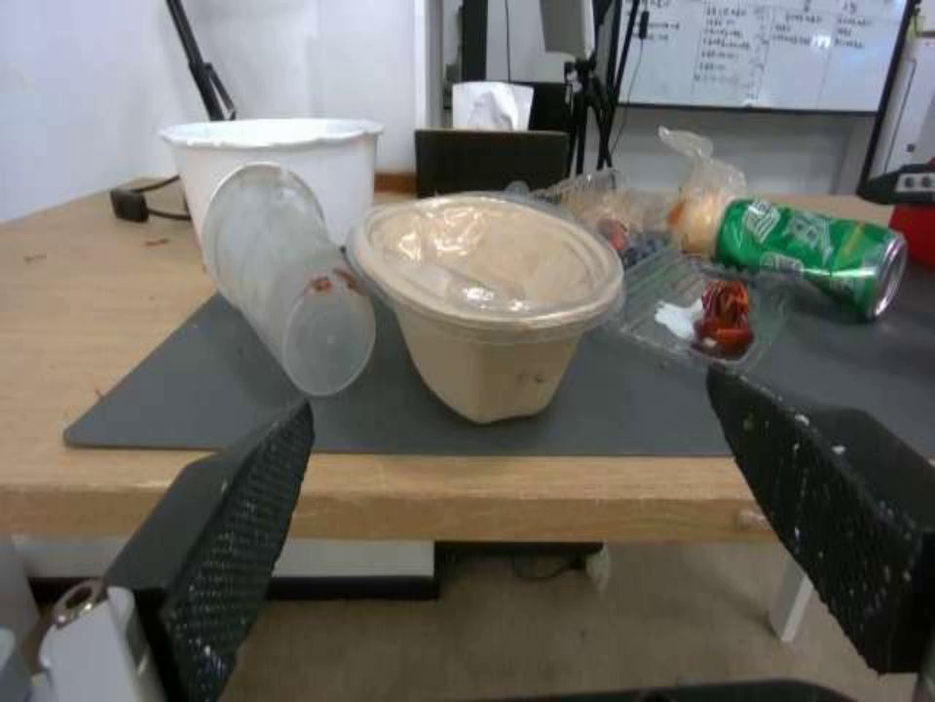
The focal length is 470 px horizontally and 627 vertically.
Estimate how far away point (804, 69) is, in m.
2.38
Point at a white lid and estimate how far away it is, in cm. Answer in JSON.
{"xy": [498, 269], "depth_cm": 35.1}
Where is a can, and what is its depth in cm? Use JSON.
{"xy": [855, 259], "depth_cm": 39.4}
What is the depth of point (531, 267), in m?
0.34
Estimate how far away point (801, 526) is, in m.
0.09
